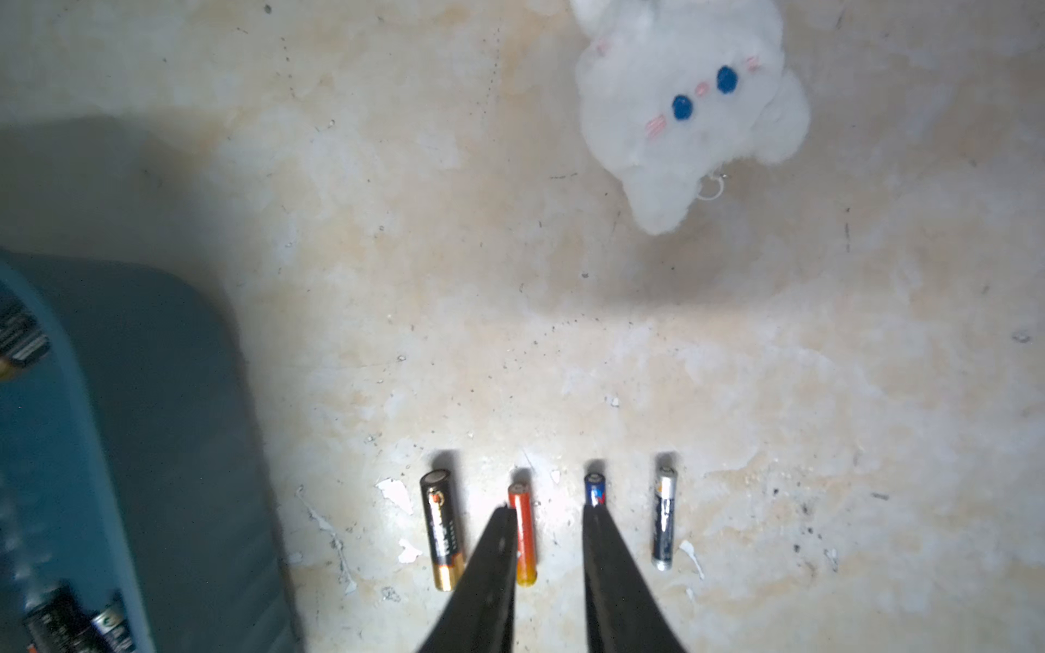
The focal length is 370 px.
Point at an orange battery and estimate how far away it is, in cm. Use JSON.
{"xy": [517, 491], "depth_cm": 16.6}
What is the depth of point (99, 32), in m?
0.162
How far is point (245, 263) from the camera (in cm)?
16.9
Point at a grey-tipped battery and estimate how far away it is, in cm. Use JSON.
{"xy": [665, 474], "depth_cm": 16.3}
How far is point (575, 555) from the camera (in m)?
0.176
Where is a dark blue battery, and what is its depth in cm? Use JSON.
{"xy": [593, 481], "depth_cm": 16.3}
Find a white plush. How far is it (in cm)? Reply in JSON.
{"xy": [658, 53], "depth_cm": 11.5}
